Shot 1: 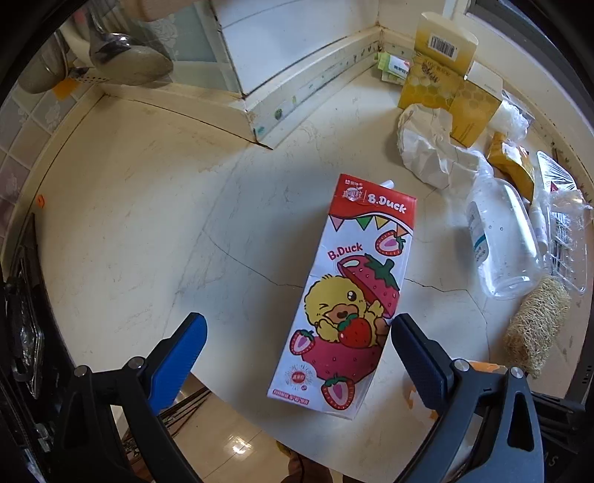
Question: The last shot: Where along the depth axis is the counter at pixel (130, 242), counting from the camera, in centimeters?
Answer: roughly 17.7 cm

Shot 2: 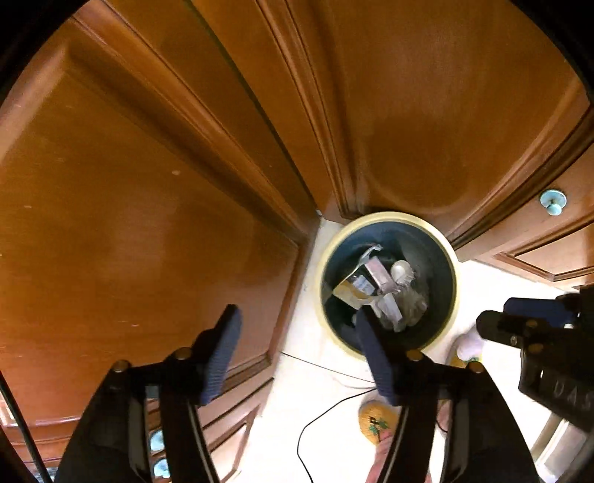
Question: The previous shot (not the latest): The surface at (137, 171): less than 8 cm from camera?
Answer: no

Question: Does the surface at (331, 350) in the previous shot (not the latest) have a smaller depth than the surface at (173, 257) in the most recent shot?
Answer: yes

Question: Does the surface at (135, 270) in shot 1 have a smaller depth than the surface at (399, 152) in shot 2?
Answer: yes

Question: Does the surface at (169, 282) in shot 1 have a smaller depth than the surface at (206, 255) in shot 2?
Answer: yes

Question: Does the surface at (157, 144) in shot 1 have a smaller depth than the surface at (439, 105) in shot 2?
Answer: no

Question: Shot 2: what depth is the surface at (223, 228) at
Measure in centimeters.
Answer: roughly 22.6 cm

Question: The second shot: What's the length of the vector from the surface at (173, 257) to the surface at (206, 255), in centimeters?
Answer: roughly 4.4 cm

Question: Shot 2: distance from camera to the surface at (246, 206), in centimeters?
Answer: roughly 25.4 cm

